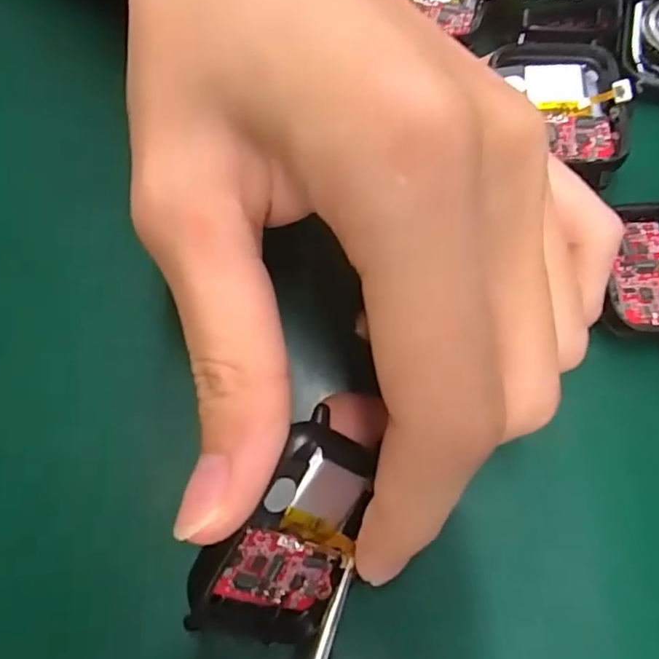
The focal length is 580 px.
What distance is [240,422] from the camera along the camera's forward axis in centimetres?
10.6

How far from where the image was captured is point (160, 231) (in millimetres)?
110

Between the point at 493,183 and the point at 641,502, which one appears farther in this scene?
the point at 641,502

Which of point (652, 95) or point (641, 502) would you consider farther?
point (641, 502)

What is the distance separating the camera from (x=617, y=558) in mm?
488

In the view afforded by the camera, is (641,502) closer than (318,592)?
No

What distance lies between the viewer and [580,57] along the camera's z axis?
0.570 ft

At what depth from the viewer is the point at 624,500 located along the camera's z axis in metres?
0.496

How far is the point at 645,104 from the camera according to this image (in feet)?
0.588

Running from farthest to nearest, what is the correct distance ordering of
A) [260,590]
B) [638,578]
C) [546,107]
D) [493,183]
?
[638,578] → [546,107] → [260,590] → [493,183]

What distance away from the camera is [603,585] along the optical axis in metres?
0.484

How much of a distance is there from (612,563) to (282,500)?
468 mm

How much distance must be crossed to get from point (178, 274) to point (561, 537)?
1.592ft

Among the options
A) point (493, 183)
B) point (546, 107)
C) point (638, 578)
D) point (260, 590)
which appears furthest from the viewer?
point (638, 578)

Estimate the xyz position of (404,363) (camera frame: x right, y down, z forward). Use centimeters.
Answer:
(1.2, 0.5, 9.6)

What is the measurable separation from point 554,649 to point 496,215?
479mm

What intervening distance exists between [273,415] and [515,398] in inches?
1.82

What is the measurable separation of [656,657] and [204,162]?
51.7 cm

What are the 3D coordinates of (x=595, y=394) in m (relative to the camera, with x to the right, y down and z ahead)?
(0.222, 0.053, 0.500)

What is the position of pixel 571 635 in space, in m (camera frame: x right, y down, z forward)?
(0.189, 0.238, 0.474)

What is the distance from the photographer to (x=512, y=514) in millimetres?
514

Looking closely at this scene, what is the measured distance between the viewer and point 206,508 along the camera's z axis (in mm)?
105

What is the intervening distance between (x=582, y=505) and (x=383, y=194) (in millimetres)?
490
